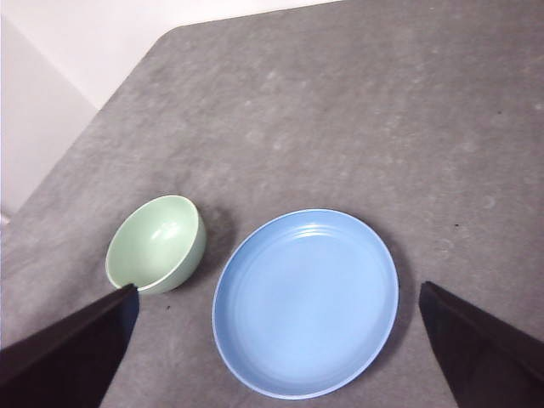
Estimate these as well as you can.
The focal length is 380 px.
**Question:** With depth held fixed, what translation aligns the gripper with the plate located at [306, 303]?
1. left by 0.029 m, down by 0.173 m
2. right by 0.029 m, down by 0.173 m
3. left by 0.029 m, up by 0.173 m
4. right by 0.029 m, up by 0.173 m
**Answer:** 2

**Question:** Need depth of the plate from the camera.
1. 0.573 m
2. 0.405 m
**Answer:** 2

